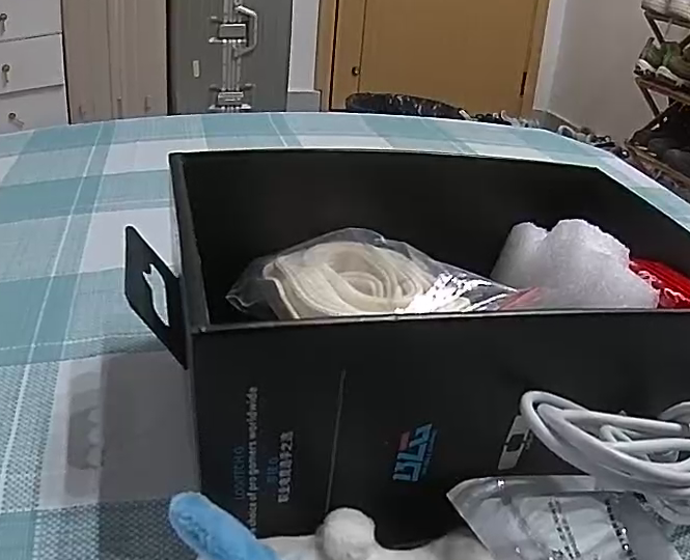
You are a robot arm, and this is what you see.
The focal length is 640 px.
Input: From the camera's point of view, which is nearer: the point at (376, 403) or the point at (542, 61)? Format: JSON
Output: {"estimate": "point at (376, 403)"}
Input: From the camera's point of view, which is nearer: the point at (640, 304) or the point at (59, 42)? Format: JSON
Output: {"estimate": "point at (640, 304)"}
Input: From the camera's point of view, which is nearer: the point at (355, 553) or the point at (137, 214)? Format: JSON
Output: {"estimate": "point at (355, 553)"}
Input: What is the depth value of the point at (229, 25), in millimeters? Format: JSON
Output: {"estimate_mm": 1735}
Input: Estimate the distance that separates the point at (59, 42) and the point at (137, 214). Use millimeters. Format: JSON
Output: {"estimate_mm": 1609}
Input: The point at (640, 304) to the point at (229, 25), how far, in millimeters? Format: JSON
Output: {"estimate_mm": 1776}
